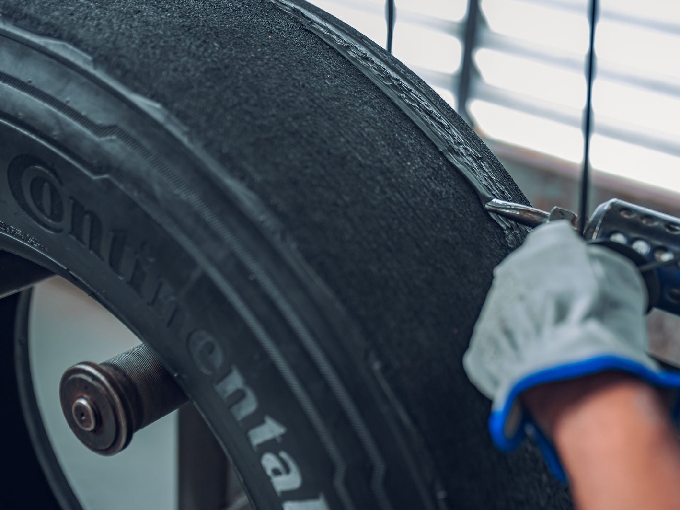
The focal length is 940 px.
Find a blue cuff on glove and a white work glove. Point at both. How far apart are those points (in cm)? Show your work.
Blue cuff on glove: at (570, 373), depth ≈ 58.1 cm
White work glove: at (560, 328), depth ≈ 61.4 cm
Difference across the image ≈ 2.4 cm
Depth difference = 61.4 - 58.1 = 3.3 cm
Straight-line distance = √(difference across the image² + depth difference²) = √(2.4² + 3.3²) = 4.1 cm
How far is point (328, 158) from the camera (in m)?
0.72
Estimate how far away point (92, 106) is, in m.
0.69
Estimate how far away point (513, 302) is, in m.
0.65
